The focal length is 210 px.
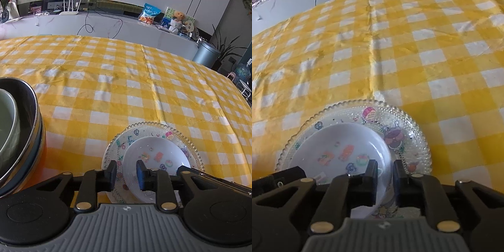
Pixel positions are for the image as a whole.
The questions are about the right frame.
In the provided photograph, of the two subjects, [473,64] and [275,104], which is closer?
[473,64]

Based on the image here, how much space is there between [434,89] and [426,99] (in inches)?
0.66

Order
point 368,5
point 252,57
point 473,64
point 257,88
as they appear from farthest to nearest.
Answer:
point 252,57, point 368,5, point 257,88, point 473,64

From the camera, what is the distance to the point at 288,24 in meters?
0.481

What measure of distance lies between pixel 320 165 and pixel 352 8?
373mm

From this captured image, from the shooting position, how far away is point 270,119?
278 mm

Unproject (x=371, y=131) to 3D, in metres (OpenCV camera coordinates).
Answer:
(-0.005, 0.005, 0.171)

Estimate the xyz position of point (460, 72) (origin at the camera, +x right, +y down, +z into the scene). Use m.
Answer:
(0.096, -0.061, 0.231)

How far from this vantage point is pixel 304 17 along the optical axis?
1.558 feet

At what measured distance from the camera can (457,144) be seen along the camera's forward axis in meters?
0.185

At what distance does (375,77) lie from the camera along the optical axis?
0.262m

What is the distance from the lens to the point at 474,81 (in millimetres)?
219

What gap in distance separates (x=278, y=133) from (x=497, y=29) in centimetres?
33.9

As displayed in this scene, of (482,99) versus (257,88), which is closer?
(482,99)

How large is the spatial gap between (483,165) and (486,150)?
1.5cm

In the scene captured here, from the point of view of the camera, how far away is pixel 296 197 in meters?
0.075

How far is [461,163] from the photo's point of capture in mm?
174

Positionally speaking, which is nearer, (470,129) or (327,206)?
(327,206)

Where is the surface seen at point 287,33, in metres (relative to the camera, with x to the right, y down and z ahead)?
(-0.217, -0.217, 0.445)

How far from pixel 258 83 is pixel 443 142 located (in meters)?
0.336

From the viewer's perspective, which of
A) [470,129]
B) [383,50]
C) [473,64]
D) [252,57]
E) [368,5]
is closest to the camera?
[470,129]

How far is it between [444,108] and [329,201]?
167mm

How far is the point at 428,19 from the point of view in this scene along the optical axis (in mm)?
312
